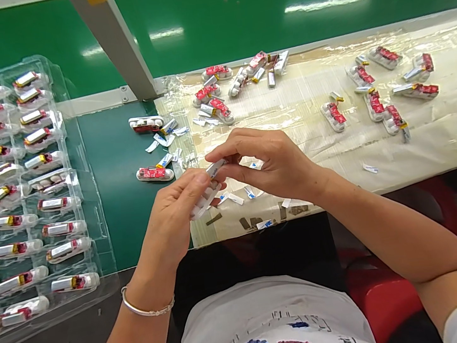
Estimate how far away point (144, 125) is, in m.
0.38
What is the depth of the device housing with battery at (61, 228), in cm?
32.4
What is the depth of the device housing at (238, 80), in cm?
41.3
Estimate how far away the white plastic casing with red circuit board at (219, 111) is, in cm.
39.8
